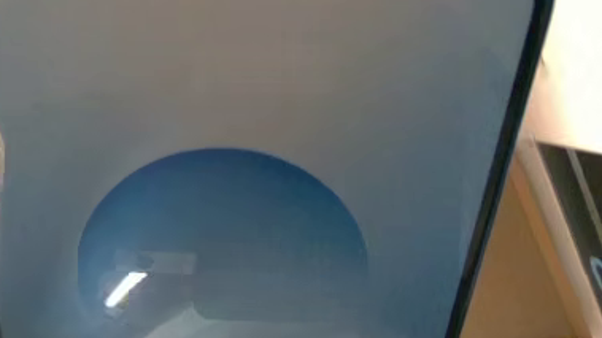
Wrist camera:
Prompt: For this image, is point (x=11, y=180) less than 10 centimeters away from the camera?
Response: Yes

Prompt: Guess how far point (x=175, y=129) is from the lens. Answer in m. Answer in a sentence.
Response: Along the camera's viewing axis, point (x=175, y=129) is 0.064 meters out.

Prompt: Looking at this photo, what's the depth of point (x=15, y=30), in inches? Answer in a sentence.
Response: Seen from the camera, point (x=15, y=30) lies at a depth of 2.3 inches.

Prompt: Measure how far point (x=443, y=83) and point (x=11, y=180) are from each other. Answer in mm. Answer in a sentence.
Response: From point (x=443, y=83) to point (x=11, y=180) it is 57 millimeters.

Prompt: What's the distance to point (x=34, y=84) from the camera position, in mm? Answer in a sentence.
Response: Measured from the camera, point (x=34, y=84) is 61 millimeters away.

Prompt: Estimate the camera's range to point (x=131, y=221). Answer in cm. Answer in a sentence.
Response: Point (x=131, y=221) is at a depth of 6.8 centimeters.

